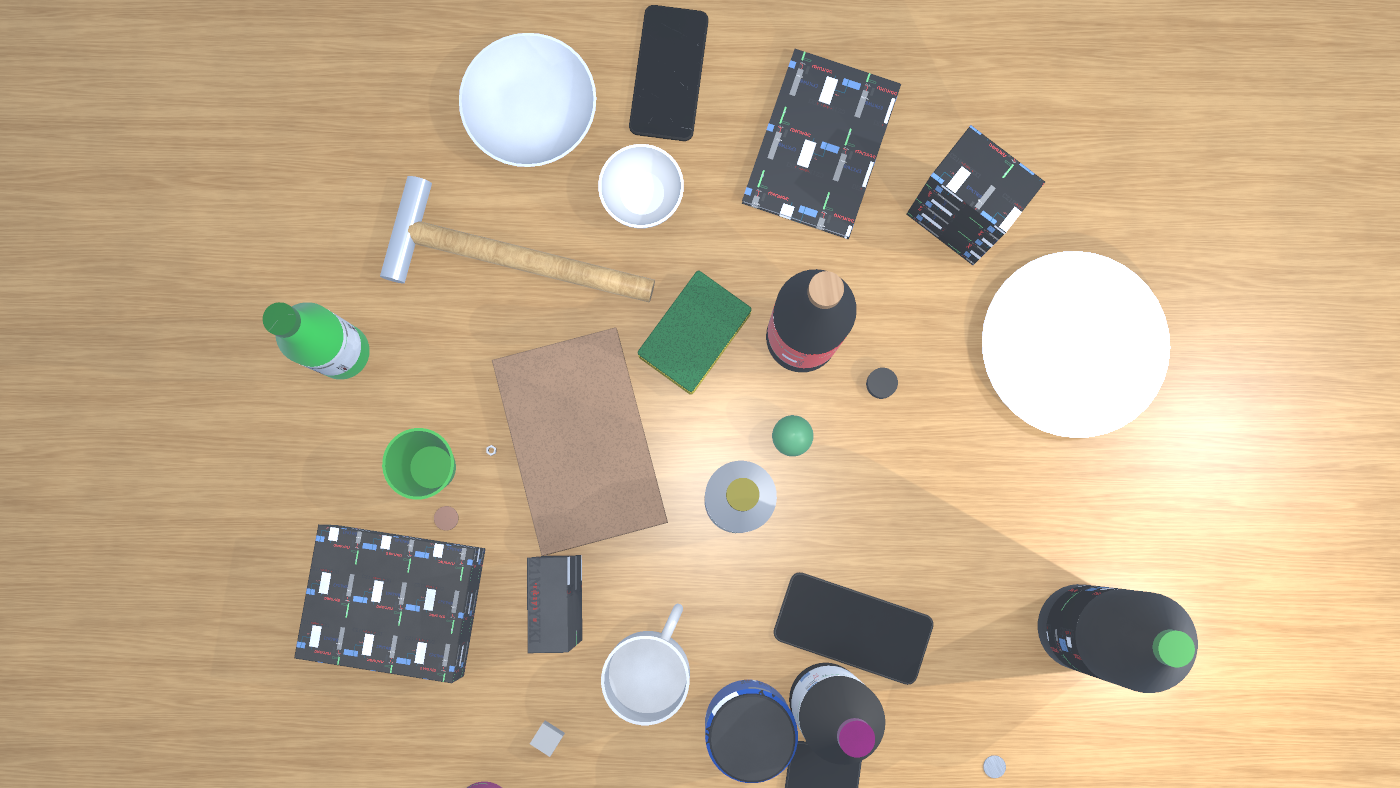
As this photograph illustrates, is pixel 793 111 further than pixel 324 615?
Yes

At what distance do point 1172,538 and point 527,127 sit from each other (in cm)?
80.5

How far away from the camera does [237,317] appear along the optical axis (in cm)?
156.0

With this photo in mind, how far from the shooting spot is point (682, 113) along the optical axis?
61.94 inches

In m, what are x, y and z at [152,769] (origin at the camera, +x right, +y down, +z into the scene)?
(-0.562, 0.385, 1.514)

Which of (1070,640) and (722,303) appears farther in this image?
(722,303)

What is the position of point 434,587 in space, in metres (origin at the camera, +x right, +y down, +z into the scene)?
(-0.262, 0.191, 1.454)

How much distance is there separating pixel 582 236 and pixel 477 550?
0.350 m

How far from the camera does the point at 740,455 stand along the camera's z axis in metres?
1.546

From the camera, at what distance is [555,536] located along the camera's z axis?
1513 mm

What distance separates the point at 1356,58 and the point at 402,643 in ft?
3.859

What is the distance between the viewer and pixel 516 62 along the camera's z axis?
1.577 m

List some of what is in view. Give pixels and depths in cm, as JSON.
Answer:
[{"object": "sponge", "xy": [694, 332], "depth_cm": 152.3}, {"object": "mug", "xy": [647, 675], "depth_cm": 151.9}]

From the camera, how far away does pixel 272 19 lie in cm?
159.2

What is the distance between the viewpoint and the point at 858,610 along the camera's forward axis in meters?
1.522

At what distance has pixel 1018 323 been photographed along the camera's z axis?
155.3cm

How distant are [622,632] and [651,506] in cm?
13.5
